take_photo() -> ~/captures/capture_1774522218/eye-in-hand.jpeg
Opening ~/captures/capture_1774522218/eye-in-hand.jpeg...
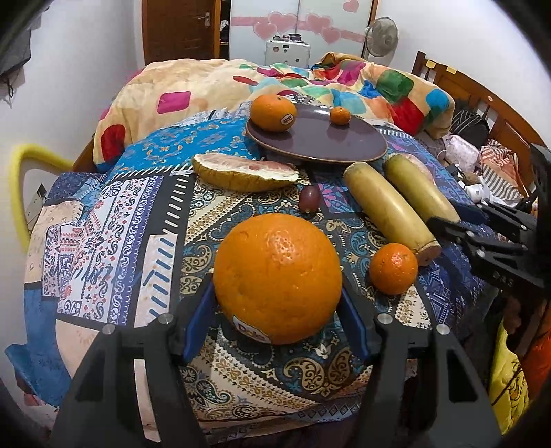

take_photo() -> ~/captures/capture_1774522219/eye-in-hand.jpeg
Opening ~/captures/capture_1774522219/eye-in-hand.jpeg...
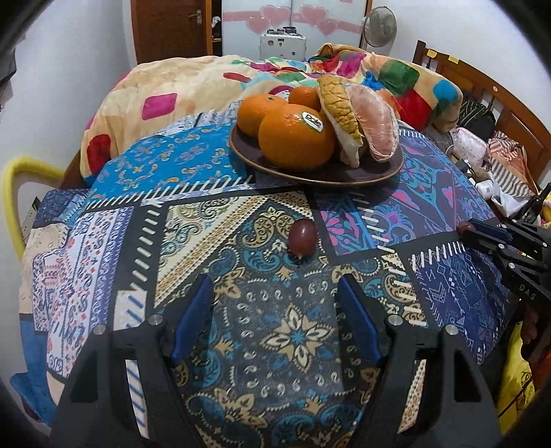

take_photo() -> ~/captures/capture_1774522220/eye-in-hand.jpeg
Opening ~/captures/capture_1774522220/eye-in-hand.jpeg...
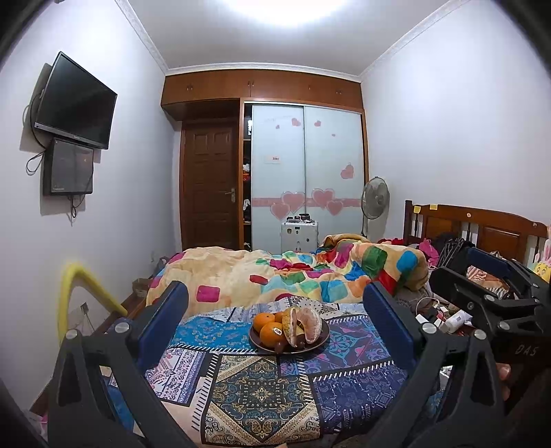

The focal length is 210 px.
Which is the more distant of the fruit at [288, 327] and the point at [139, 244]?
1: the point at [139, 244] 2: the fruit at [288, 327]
1: the point at [139, 244]
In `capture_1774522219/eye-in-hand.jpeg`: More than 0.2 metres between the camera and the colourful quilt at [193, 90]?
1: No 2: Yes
2: Yes
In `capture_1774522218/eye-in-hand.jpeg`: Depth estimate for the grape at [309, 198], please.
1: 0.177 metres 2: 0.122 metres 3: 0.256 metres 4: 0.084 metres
1: 0.177 metres
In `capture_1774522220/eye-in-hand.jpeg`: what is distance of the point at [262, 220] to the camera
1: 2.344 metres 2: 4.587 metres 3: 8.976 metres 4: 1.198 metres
1: 2.344 metres
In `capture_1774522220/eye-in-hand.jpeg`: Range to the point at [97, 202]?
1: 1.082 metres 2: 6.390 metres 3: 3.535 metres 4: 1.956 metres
1: 1.082 metres
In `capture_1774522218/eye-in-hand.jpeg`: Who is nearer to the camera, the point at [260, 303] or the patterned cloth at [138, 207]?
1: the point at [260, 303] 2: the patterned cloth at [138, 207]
1: the point at [260, 303]
